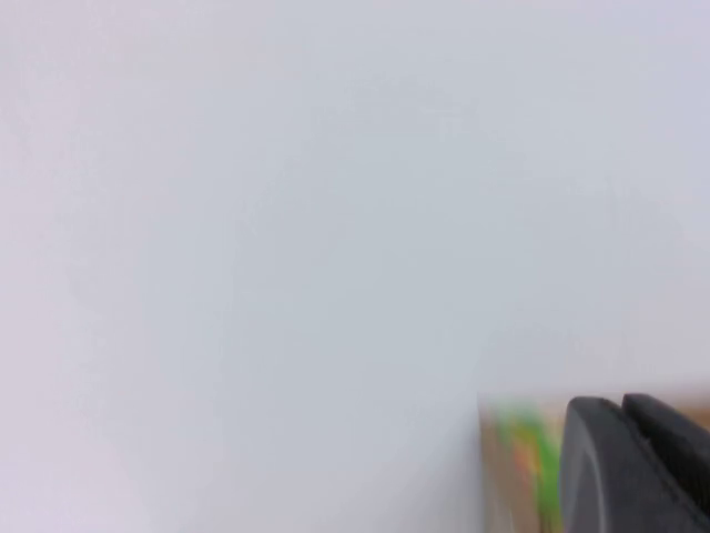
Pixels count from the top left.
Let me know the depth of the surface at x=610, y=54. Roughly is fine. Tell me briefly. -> Somewhere near 60 cm.
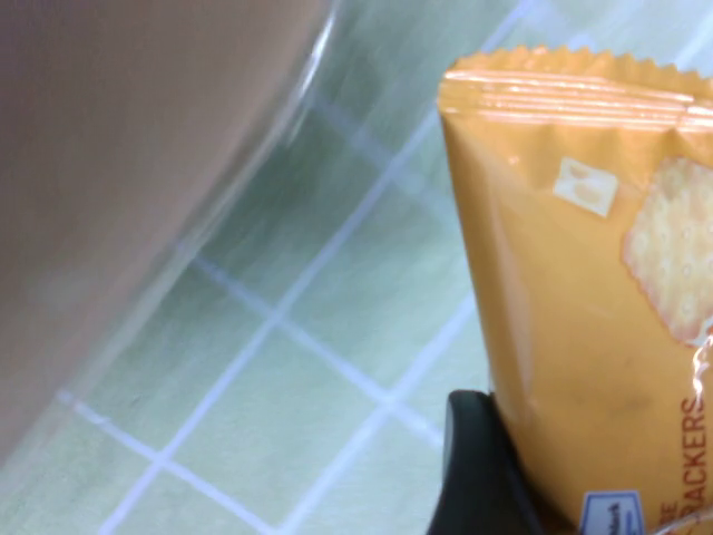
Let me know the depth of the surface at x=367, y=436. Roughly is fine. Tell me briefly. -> Somewhere near 19 cm.
